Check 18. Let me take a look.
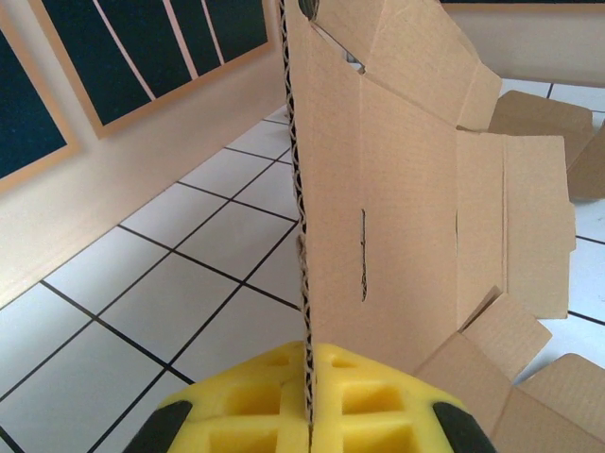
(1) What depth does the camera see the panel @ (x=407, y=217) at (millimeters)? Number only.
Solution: 195
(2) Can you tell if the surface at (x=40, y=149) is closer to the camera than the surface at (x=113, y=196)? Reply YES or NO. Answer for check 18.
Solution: YES
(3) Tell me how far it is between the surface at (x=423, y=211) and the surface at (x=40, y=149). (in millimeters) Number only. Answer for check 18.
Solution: 360
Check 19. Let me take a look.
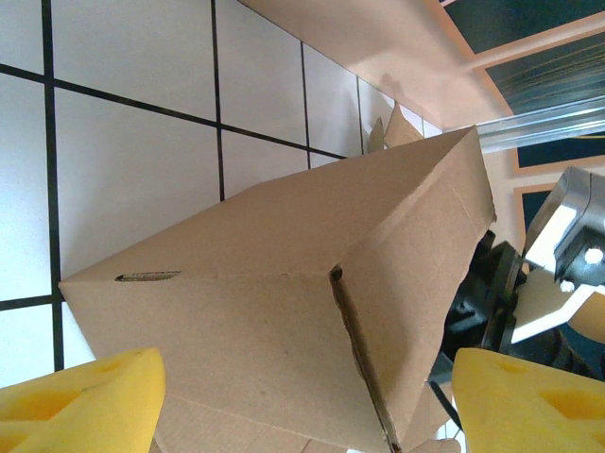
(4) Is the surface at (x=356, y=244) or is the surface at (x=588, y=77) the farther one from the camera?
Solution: surface at (x=588, y=77)
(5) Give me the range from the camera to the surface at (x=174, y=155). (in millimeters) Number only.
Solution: 222
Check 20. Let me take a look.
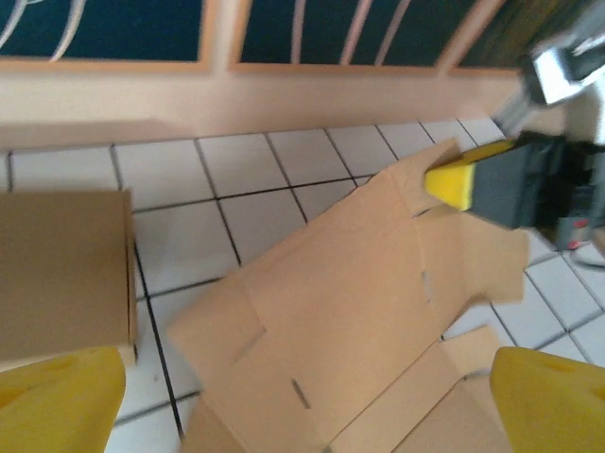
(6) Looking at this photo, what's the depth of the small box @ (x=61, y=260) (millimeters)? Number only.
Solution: 305
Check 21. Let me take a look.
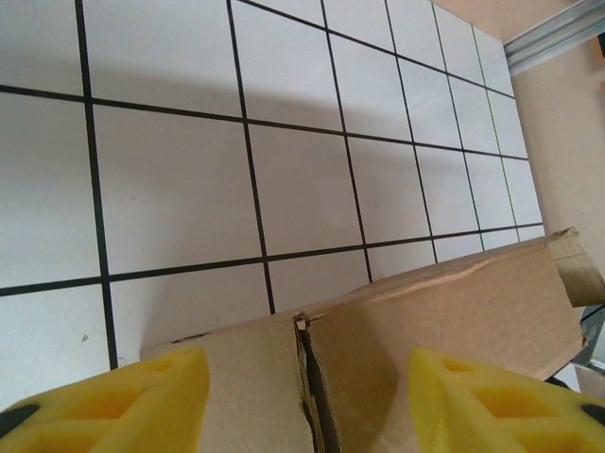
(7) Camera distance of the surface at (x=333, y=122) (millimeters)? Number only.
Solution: 322
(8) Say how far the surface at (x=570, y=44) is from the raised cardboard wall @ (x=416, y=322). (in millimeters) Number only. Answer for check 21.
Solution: 642
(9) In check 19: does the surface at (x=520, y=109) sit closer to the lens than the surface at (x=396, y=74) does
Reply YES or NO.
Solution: NO
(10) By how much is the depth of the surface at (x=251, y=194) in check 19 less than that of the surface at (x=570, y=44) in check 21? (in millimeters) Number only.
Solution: 312
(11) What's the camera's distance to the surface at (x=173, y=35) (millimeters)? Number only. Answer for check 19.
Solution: 226
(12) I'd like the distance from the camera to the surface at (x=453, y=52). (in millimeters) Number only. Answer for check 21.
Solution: 482
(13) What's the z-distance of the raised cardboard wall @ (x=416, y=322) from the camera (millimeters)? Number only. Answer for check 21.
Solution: 116
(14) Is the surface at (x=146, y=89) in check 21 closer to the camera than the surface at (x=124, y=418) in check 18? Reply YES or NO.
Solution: YES
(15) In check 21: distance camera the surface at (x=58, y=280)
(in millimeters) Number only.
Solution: 184
